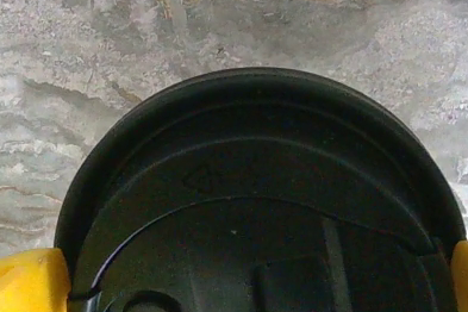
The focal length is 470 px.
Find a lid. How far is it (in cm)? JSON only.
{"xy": [259, 225], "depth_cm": 8.1}
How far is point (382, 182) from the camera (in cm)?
8.1
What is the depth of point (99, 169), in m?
0.093
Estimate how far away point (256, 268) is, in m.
0.083
